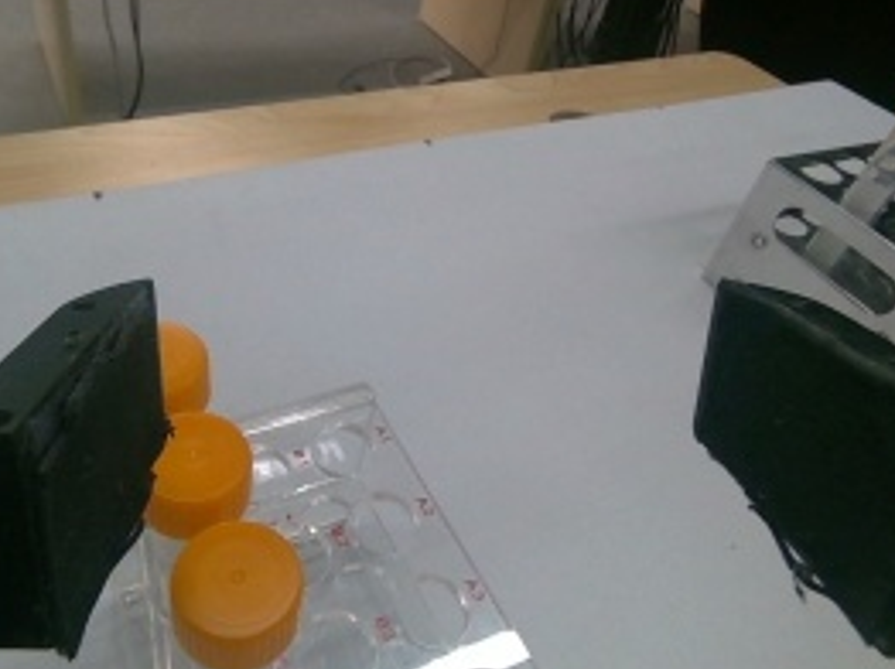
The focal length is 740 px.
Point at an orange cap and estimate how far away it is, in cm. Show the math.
Location: (237, 578)
Endpoints: (172, 597), (302, 597)
Apparent span = 302 - 172 = 130 px
Physical span ≈ 2.0 cm
Distance = focal length × physical span / apparent span = 740 × 2.0 / 130 = 11.4 cm
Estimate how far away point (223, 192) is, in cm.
39.4
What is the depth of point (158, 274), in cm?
34.2
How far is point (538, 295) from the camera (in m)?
0.365
